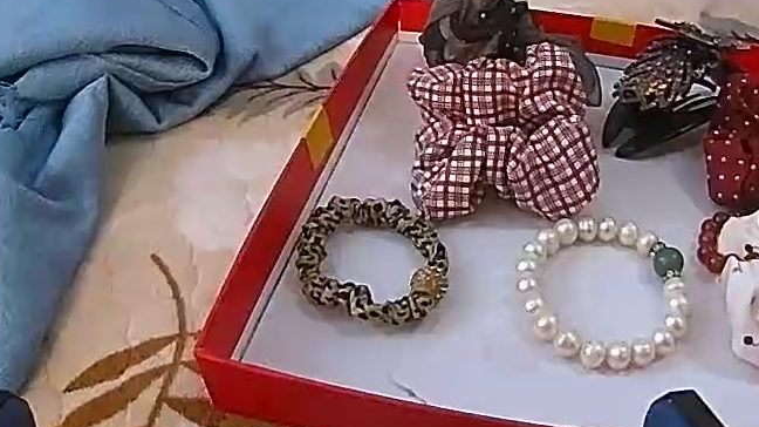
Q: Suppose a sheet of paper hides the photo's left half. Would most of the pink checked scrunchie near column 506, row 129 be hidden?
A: no
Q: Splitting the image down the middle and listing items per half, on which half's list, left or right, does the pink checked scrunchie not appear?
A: left
